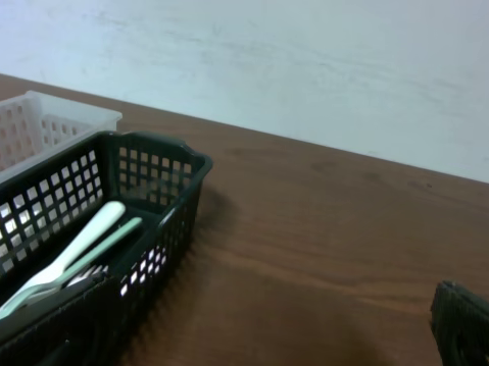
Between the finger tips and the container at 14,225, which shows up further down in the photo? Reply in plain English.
The finger tips are further down in the photo.
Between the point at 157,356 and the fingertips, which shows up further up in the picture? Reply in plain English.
The fingertips are further up in the picture.
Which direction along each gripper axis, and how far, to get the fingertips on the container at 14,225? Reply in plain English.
The gripper should go 7.9 inches left, 2.6 inches down and 5.7 inches forward.
